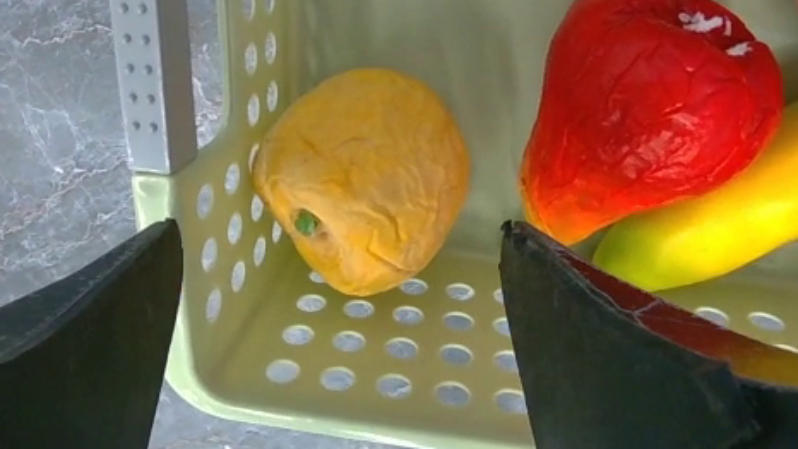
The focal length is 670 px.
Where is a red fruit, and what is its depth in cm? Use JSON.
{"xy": [661, 91], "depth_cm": 14.6}
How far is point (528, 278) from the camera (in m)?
0.13
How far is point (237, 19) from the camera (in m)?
0.17
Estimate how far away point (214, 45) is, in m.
0.22
